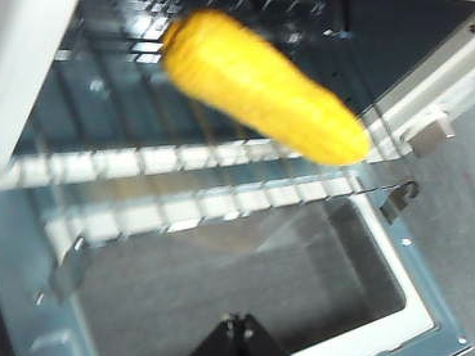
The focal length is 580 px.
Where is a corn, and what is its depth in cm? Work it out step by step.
Location: (261, 89)
Edges: (249, 126), (285, 57)
Size in the image = √((285 - 249)² + (126 - 57)²) = 78 px
Physical size ≈ 4.1 cm
Distance = focal length · physical size / size in the image = 580 · 4.1 / 78 = 30.5 cm
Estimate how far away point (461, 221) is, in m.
0.559
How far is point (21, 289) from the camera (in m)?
0.264
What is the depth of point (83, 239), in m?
0.288
